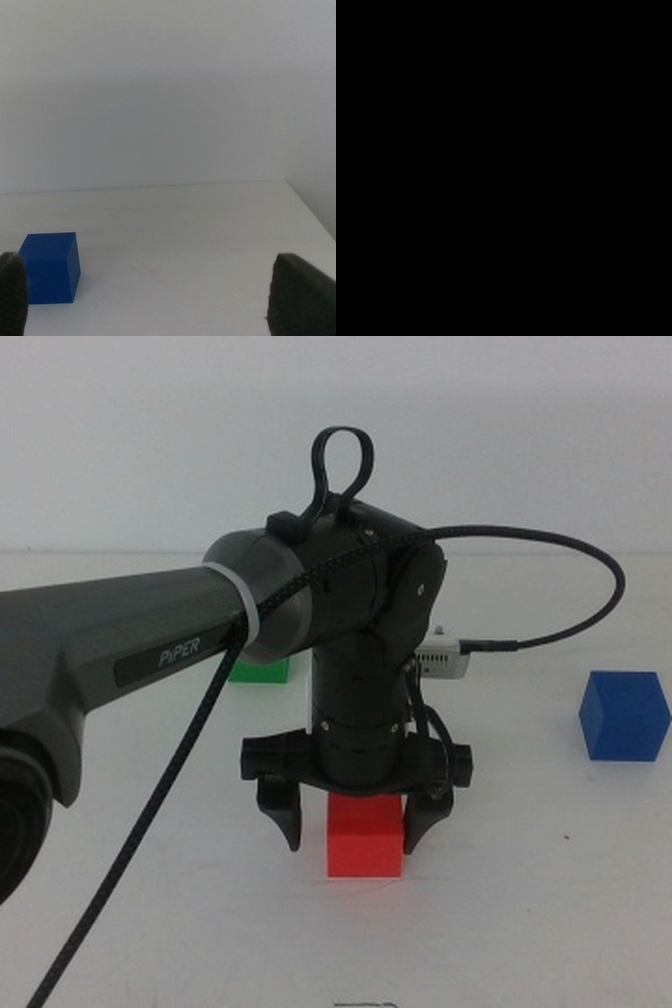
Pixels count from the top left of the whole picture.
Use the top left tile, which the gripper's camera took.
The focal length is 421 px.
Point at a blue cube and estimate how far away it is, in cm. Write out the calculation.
Pixel: (51, 267)
Edges: (48, 233), (53, 303)
Span in the image = √((53 - 48)² + (303 - 233)²) = 70 px
True span ≈ 6.8 cm
Depth = focal length · true span / span in the image = 421 · 6.8 / 70 = 40.9 cm
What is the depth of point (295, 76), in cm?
60.3
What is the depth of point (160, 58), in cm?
60.3
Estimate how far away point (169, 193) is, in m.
0.648
